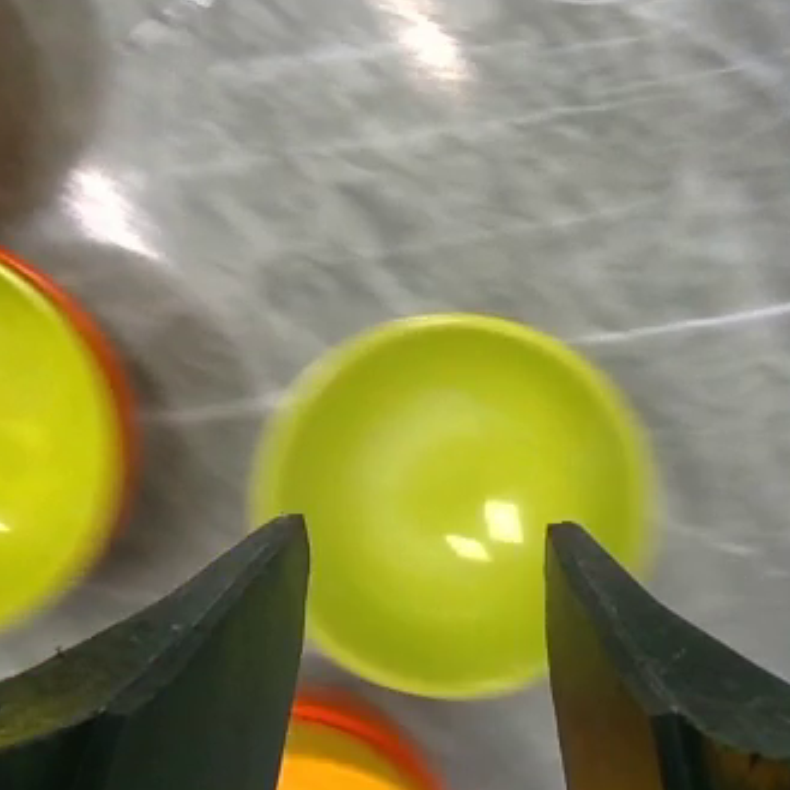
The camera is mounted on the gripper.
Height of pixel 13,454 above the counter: 22 mm
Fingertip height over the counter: 173 mm
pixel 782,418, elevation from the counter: 0 mm
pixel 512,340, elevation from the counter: 55 mm
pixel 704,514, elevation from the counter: 0 mm
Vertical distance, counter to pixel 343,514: 27 mm
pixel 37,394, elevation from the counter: 25 mm
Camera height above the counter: 317 mm
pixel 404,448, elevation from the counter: 18 mm
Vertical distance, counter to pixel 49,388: 25 mm
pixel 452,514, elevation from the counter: 18 mm
